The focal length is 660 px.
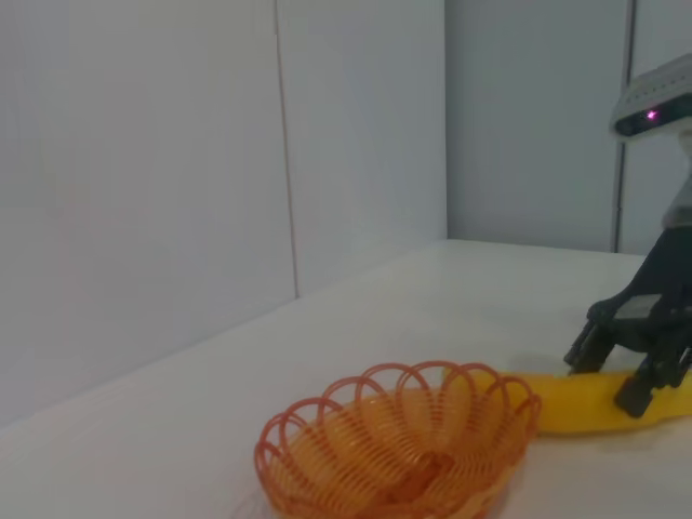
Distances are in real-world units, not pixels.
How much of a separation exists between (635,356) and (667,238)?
0.135m

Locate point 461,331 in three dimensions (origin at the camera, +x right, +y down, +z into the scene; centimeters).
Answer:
(11.4, 6.4, 61.4)

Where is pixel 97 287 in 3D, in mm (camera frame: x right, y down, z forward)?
(-188, 19, 519)

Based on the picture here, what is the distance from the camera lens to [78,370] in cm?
51.6

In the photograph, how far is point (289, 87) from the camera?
665 mm

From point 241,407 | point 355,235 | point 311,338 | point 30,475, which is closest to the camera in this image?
point 30,475

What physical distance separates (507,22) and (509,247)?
0.301 m

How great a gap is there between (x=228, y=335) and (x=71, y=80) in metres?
0.270

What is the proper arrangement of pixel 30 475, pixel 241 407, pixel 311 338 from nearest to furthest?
pixel 30 475 < pixel 241 407 < pixel 311 338

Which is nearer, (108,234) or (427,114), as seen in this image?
(108,234)

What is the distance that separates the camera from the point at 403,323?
642mm

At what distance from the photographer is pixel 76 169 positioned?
0.490 metres

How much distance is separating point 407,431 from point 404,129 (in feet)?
1.783

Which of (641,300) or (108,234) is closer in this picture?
(641,300)

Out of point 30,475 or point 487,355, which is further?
point 487,355

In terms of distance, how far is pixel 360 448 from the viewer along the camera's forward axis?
1.230ft

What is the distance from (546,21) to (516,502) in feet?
2.229

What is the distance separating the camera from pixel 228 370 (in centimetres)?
55.5

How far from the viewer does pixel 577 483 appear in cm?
37.4

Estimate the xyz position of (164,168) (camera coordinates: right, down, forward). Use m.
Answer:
(-0.146, -0.079, 0.554)

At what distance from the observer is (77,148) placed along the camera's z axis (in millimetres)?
489

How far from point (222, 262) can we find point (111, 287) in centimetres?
11.9

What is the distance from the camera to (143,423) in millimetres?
472
